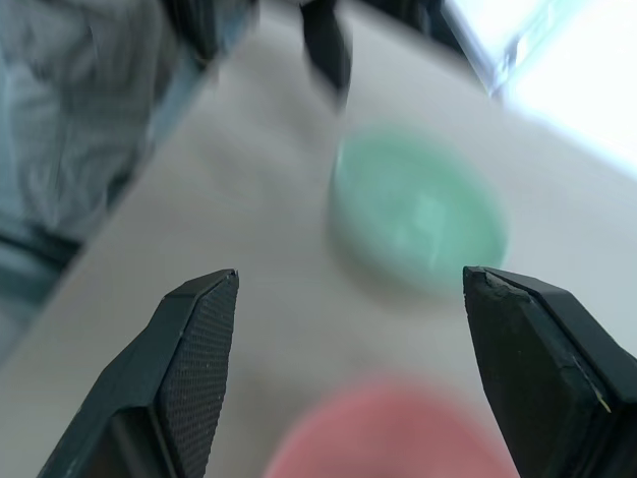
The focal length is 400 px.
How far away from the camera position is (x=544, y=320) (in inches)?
2.69

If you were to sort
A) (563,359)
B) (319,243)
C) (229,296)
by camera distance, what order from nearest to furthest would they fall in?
(563,359) < (229,296) < (319,243)

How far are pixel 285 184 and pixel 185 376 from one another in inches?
9.54

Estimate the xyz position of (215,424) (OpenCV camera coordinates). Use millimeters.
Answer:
(-21, 37, 80)

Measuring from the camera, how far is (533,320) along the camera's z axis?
6.9 cm

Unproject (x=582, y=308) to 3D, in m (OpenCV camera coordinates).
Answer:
(0.045, 0.012, 0.069)

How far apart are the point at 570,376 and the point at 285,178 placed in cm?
25.8

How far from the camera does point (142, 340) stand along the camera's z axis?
0.213 ft

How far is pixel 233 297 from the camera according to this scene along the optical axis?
0.099 meters

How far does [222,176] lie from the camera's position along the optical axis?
281 mm

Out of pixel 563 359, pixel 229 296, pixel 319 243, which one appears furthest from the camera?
pixel 319 243

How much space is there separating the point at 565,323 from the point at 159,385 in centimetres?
6.4

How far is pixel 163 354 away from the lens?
0.203ft

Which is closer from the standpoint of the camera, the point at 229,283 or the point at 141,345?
the point at 141,345

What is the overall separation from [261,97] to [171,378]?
315mm

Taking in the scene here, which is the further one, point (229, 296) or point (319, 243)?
point (319, 243)

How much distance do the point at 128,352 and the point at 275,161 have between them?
0.841 ft

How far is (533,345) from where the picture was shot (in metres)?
0.068

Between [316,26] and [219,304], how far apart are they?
0.254 m

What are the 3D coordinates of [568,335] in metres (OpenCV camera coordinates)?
(0.040, 0.015, 0.064)

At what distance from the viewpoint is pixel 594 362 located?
0.194ft

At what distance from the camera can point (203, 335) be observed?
0.074m
